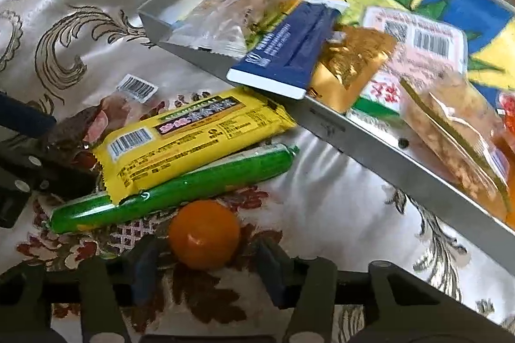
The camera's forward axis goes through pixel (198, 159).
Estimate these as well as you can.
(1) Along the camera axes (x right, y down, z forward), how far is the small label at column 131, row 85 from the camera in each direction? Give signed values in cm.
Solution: (-5.6, -5.6, 24.2)
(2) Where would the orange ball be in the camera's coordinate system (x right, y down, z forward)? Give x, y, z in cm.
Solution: (-0.1, 2.9, 14.0)
